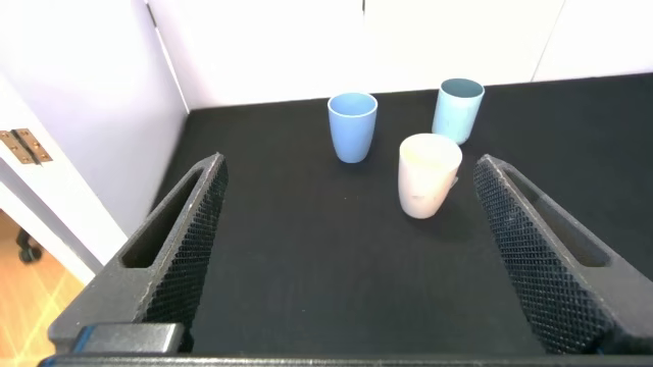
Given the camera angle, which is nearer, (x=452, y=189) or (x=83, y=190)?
(x=83, y=190)

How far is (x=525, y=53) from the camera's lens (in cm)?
69.6

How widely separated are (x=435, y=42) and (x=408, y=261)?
0.48 meters

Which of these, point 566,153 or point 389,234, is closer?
point 389,234

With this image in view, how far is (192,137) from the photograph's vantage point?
0.67 meters

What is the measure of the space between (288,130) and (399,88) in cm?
27.4

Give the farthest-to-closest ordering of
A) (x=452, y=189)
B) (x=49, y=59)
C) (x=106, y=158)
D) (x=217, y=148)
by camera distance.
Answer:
1. (x=217, y=148)
2. (x=452, y=189)
3. (x=106, y=158)
4. (x=49, y=59)

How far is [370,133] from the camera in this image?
21.07 inches

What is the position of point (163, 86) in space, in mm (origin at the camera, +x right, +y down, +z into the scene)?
(-305, -188, 639)

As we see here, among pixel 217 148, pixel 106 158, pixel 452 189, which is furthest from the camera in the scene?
pixel 217 148

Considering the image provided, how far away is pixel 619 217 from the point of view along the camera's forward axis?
1.487 ft

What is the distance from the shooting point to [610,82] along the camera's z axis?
0.75 meters

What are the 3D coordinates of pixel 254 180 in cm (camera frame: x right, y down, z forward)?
(-11.2, -0.2, 56.2)

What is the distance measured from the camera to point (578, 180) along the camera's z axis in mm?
511

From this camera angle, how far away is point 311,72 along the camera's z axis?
70.5 cm

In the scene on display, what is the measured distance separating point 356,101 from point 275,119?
0.21 meters

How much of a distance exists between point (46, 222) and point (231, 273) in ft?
0.86

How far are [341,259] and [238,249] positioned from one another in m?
0.14

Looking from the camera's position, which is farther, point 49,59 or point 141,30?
point 141,30

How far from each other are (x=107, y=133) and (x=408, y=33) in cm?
56.3

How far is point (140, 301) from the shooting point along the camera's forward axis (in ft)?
0.23

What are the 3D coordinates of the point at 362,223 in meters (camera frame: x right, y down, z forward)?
(0.062, 0.060, 0.477)

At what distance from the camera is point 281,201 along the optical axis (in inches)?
20.56
